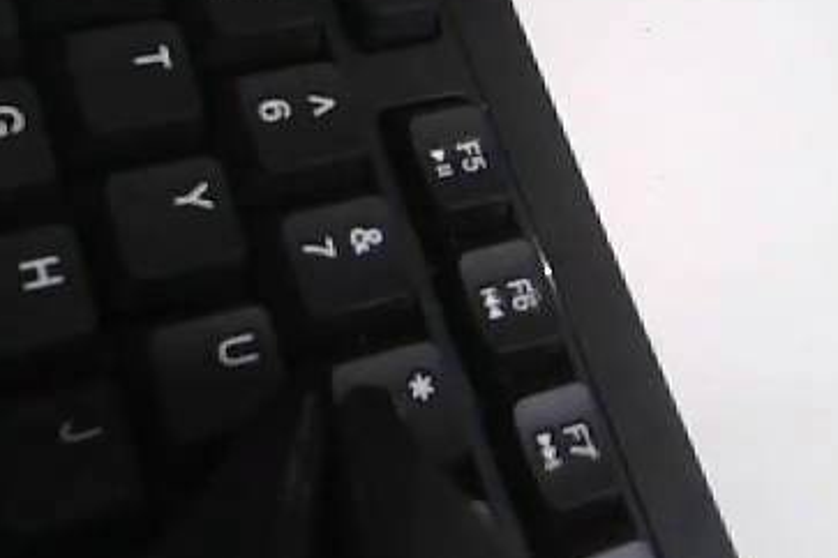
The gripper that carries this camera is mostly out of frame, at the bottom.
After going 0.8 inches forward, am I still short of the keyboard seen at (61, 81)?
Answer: Yes
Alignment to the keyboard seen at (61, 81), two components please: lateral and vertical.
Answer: Left 1.2 inches / up 1.6 inches
